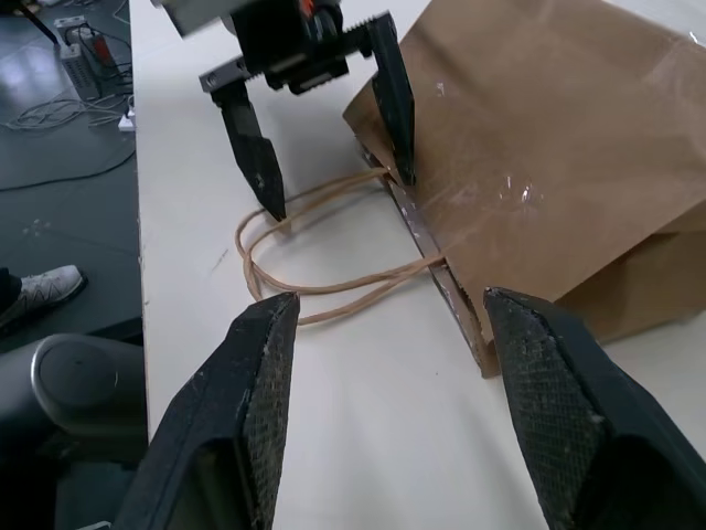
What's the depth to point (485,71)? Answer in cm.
Approximately 21.2 cm.
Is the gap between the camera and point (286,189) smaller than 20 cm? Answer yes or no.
no
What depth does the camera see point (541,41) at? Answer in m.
Point (541,41) sits about 0.195 m away.
